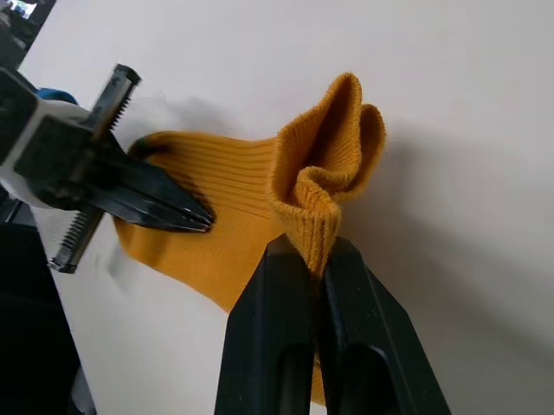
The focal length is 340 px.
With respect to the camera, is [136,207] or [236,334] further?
[136,207]

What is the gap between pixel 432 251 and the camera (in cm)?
11.3

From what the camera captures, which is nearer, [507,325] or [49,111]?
[507,325]

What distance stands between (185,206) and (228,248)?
0.03 metres

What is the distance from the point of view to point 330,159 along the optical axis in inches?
3.88

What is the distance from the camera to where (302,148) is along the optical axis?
0.314ft

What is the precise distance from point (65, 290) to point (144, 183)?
13.7cm

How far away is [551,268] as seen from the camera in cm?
9.6

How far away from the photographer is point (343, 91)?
0.316 ft

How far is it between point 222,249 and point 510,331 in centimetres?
11.0

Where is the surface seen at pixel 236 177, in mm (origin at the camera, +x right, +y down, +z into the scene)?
(-19, -13, 155)

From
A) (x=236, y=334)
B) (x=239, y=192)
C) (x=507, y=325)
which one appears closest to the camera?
(x=236, y=334)

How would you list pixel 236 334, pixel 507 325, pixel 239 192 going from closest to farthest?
pixel 236 334 → pixel 507 325 → pixel 239 192

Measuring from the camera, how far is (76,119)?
190 mm

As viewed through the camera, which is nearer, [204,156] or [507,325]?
[507,325]

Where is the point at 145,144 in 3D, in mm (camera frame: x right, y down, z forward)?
(-78, -37, 199)

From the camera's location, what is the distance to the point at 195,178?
0.17m

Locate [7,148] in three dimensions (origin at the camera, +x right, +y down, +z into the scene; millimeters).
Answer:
(-135, -29, 165)

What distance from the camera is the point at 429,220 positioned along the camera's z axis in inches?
4.57

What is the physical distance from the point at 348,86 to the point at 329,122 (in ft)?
0.04

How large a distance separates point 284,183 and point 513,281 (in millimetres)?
75

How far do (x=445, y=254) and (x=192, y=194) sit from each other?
0.12m

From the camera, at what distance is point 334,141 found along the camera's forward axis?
3.87 inches
